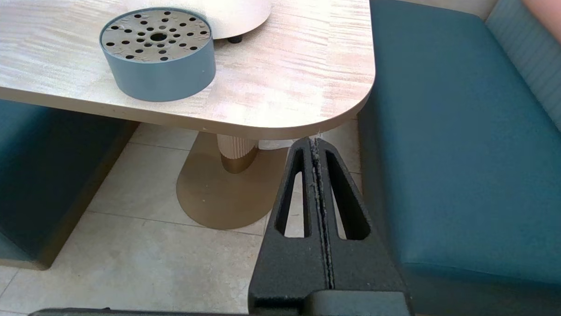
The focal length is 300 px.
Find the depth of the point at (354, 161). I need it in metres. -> About 1.242 m from the camera.
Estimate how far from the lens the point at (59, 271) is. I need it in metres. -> Close to 0.916 m.
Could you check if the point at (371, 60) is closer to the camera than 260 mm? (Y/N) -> N.
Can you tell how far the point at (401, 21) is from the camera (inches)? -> The depth is 46.9 in.
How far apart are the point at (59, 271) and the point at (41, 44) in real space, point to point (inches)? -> I'd say 31.8 in.
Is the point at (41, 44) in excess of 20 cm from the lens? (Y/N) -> Y.
